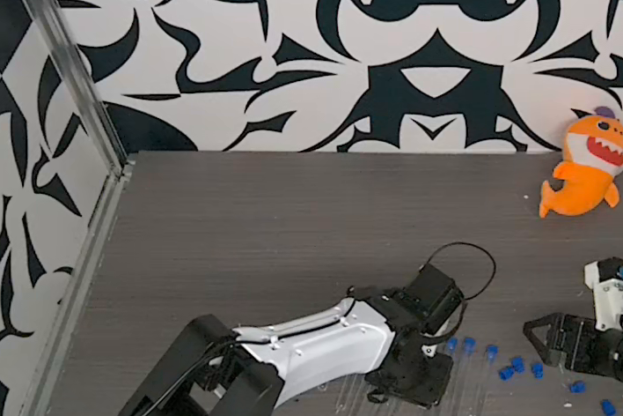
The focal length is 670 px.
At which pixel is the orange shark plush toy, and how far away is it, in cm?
(596, 148), 114.2 cm
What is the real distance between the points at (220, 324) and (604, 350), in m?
0.469
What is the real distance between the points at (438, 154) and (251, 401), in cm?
84.1
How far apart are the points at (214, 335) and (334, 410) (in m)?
0.435
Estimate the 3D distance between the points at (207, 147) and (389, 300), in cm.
70.6
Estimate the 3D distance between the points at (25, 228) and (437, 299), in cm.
66.0
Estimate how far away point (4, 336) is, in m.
0.945
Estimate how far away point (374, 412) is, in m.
0.913
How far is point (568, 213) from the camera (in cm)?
113.2
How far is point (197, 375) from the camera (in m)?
0.549
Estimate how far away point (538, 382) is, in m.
0.957
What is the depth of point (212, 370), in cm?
54.1
